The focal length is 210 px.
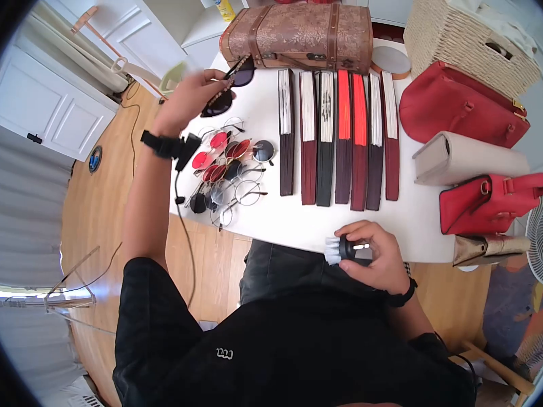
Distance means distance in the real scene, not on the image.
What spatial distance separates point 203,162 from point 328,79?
351 mm

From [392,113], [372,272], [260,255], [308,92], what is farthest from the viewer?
[260,255]

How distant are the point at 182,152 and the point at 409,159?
17.55 inches

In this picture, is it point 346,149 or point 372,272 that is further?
point 346,149

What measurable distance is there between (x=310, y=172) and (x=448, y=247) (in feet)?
1.11

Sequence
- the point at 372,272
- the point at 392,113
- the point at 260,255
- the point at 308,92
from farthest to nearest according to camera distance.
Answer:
the point at 260,255 → the point at 308,92 → the point at 392,113 → the point at 372,272

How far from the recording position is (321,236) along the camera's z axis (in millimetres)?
386

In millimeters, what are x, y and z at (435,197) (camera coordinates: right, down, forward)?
(337, -12, 331)

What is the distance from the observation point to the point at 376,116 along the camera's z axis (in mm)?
376

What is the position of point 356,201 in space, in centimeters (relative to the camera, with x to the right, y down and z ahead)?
(15.9, -0.4, 36.8)

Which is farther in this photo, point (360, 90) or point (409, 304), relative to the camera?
point (360, 90)

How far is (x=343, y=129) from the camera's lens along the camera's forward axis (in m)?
0.39

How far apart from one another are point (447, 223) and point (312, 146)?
1.049 feet

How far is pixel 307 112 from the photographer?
0.42 m

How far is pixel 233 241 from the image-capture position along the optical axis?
1.21m

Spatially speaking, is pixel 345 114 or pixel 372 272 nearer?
pixel 372 272

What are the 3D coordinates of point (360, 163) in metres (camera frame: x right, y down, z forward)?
(0.173, -0.079, 0.376)

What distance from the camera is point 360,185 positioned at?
1.214 ft

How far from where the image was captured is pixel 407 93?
326mm

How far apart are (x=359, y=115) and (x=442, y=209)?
0.872ft

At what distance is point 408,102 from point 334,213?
292 millimetres

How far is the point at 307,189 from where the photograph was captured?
0.40 m

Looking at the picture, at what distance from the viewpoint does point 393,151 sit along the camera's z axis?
0.36 m
